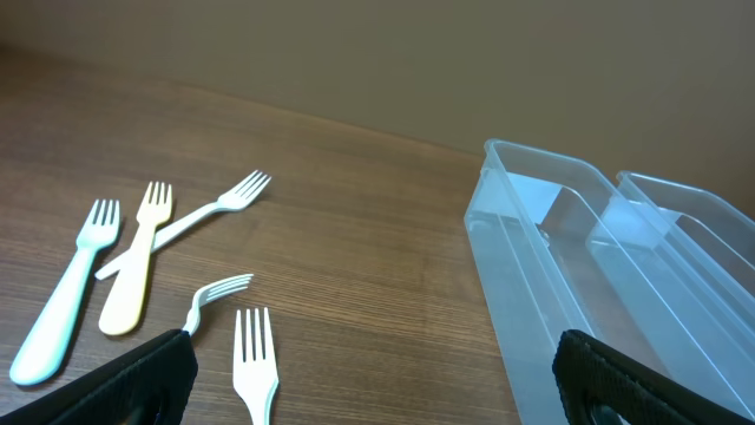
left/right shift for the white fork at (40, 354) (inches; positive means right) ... -7.5
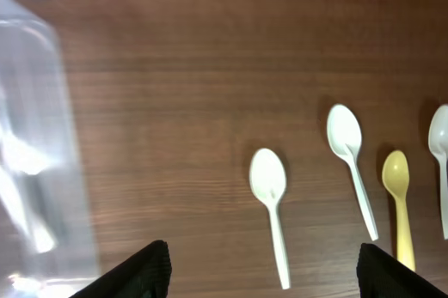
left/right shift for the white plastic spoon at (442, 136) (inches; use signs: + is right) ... 8.1
